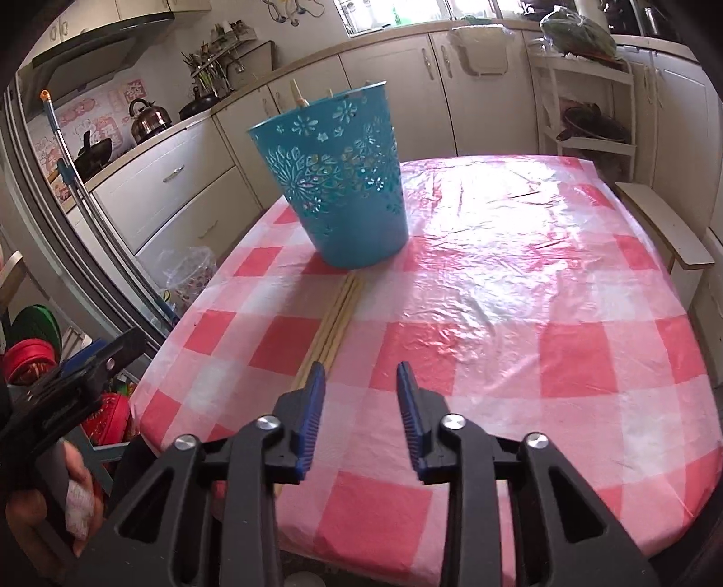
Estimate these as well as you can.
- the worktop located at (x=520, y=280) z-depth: 8 inches
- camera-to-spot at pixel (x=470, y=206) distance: 11 inches
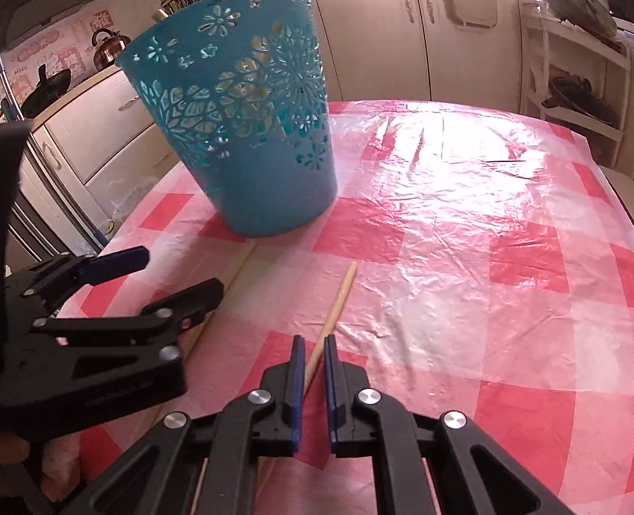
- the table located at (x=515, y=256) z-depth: 5 inches
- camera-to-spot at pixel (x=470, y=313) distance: 5 inches
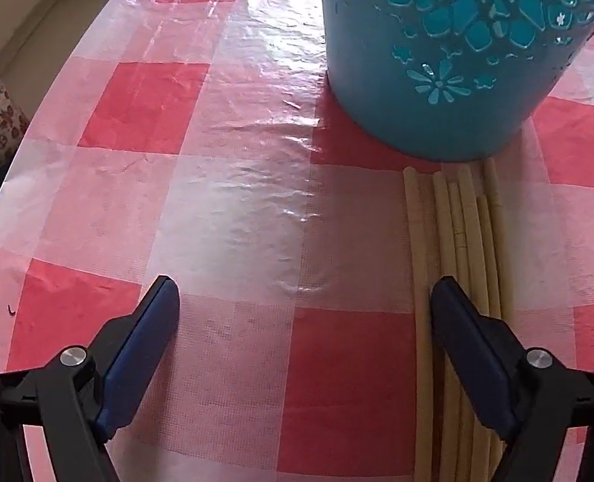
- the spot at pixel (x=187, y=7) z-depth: 7 inches
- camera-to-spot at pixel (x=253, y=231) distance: 5 inches
